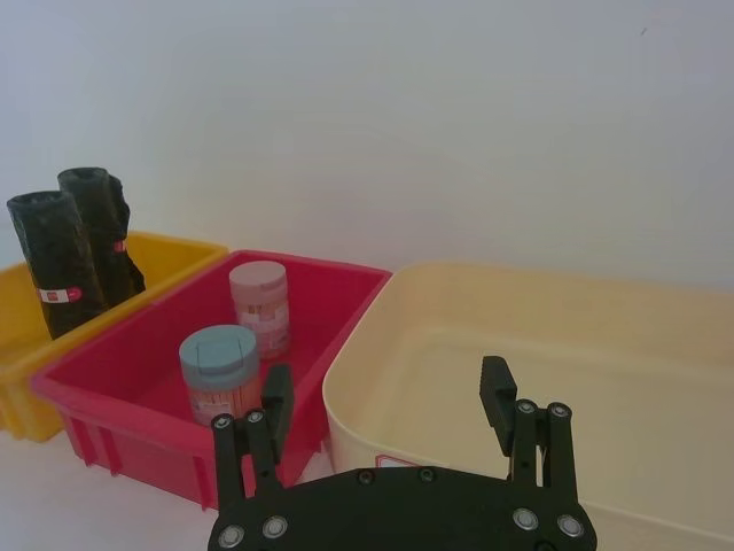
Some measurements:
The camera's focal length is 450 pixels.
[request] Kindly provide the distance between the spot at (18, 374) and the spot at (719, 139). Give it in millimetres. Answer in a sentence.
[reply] As the crow flies, the spot at (18, 374) to the spot at (719, 139) is 533 mm.
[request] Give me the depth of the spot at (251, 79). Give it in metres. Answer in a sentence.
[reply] Looking through the camera, the spot at (251, 79) is about 0.474 m away.
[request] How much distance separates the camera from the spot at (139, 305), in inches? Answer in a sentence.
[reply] The range from the camera to the spot at (139, 305) is 14.5 in.
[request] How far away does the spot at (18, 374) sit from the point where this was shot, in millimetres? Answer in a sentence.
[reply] The spot at (18, 374) lies at roughly 297 mm from the camera.
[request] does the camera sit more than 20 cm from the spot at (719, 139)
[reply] yes
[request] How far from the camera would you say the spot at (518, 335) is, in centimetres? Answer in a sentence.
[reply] The distance from the camera to the spot at (518, 335) is 43.2 cm.
